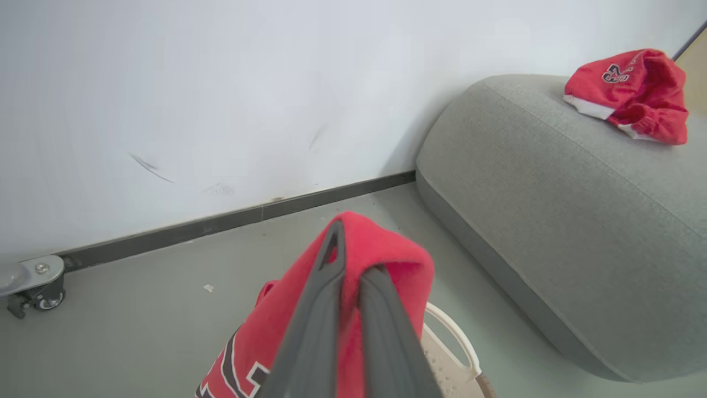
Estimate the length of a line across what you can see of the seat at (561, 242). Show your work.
Actual span ~ 50.1 cm
Opposite edges: (561, 77), (561, 354)
Span in the image = 354 - 77 = 277 px
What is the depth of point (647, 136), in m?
0.367
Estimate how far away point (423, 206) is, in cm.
67.0
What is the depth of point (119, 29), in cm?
24.4
